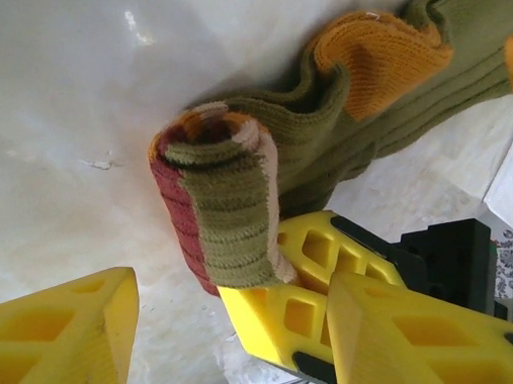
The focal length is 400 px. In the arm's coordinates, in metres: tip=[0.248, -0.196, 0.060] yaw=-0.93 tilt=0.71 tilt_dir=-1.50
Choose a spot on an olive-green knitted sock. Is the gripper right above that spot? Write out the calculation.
Olive-green knitted sock: at (381, 80)
Going straight down, the gripper lands at: (178, 215)
Error right in the image ≈ 0.086 m
Error up in the image ≈ 0.006 m
Image right, in the arm's axes = (cos(yaw), sin(yaw)) = (cos(-0.93), sin(-0.93)) = (0.598, -0.802)
Image up, in the arm's axes = (-sin(yaw), cos(yaw)) = (0.802, 0.598)
Move = error right * image right + error up * image up = 0.086 * (0.598, -0.802) + 0.006 * (0.802, 0.598) = (0.056, -0.065) m
New position = tip + move = (0.248, -0.196) + (0.056, -0.065) = (0.304, -0.261) m
Length of the move = sqrt(0.056^2 + (-0.065)^2) = 0.086 m
Lined up (within 0.02 m)? 0.086 >= 0.02, so no
